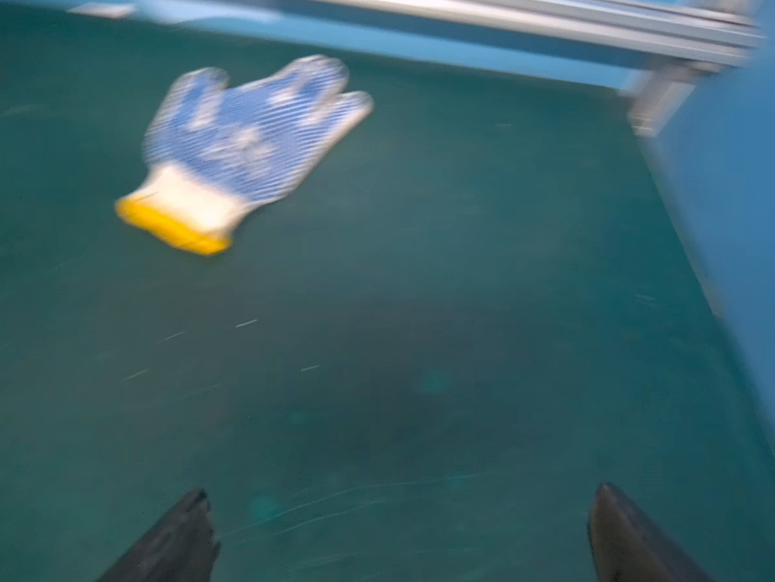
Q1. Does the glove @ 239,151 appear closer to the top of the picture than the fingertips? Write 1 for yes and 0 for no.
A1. 1.

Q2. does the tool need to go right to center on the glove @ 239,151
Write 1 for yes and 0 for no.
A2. 0

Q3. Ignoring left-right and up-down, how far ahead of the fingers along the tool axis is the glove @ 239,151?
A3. The glove @ 239,151 is 11.2 inches ahead.

